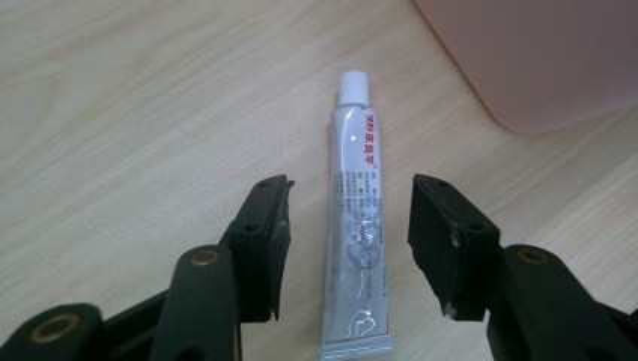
Point (426,154) appears at a camera distance of 16.4 centimetres.
The real-world distance between point (267,23) and point (443,131) is approximately 10.4 centimetres.
Relative to the camera, point (267,23) sits at a depth of 16.2 centimetres.
Of the two, point (443,131) and point (357,256), the farther is point (443,131).
The depth of point (488,24) is 13.6 centimetres.
In the real scene, point (36,74) and point (357,256) are separated by 16.7 centimetres, point to point.
The distance separating point (56,227) and point (488,24) is roughly 20.6 centimetres.
